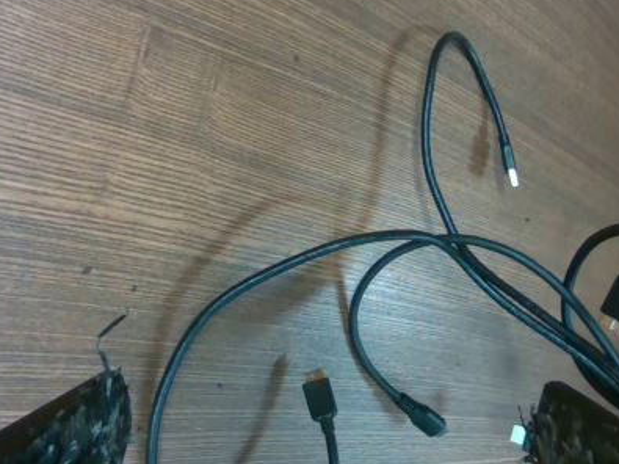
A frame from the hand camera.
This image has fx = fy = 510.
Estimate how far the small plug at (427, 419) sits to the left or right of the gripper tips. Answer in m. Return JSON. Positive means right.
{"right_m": 0.06}
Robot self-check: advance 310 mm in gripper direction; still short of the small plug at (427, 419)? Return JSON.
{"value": false}
